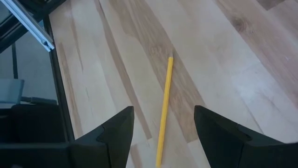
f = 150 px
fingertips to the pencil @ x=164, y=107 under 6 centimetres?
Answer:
no
